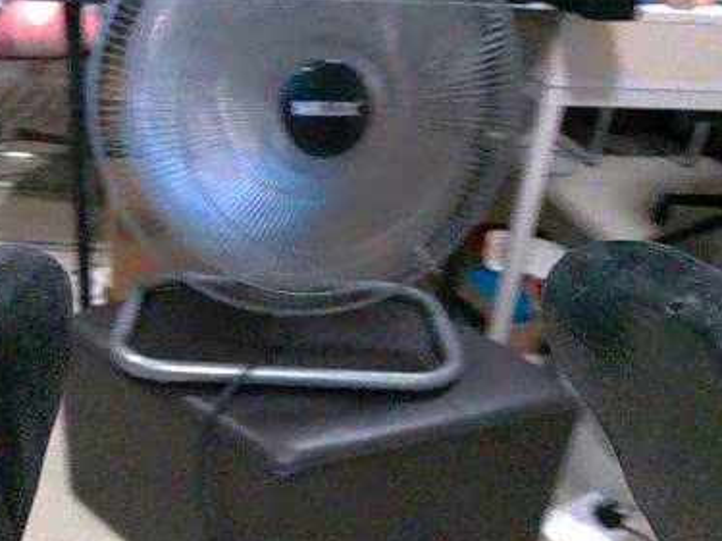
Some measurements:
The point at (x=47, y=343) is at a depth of 9 centimeters.
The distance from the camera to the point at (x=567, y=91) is 112 centimeters.
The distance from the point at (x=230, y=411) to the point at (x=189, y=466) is 10 centimeters.
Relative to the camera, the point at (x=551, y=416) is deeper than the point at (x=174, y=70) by 14 centimeters.
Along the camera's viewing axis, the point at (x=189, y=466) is 91 centimeters out.
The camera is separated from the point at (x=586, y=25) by 109 centimeters.
